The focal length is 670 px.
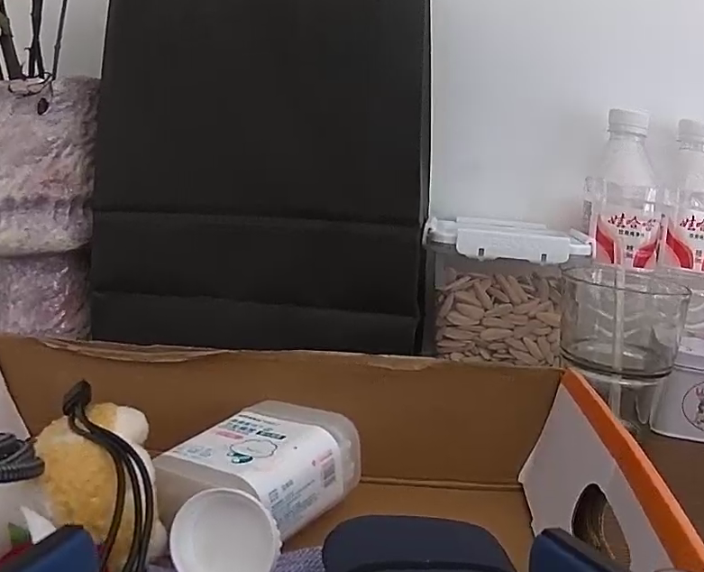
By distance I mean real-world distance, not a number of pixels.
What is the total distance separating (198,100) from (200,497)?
0.329 m

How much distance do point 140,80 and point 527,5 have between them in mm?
321

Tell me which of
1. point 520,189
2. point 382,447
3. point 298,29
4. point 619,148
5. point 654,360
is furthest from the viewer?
point 520,189

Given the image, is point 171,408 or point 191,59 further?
point 191,59

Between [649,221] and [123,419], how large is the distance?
1.319ft

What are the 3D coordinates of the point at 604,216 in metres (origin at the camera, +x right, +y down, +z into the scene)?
(0.193, -0.057, 0.488)

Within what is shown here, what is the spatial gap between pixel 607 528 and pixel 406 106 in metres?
0.299

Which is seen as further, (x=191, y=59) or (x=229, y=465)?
(x=191, y=59)

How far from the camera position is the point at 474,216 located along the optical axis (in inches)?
22.14

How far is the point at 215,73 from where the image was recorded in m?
0.470

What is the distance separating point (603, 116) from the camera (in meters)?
0.528

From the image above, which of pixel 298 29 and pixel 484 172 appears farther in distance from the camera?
pixel 484 172

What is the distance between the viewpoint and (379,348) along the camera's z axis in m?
0.471

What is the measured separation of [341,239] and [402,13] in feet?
0.539

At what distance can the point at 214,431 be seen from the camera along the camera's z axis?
300 mm

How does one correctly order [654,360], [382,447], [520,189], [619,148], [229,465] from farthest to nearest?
[520,189], [619,148], [654,360], [382,447], [229,465]

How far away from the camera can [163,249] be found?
49.3cm

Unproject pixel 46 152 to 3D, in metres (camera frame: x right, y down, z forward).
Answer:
(-0.244, -0.114, 0.497)

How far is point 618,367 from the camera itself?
40.2 centimetres

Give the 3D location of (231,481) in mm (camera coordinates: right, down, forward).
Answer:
(-49, 78, 259)

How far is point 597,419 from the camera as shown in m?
0.274

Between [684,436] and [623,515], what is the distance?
0.817ft

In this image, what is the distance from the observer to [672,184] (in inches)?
19.43
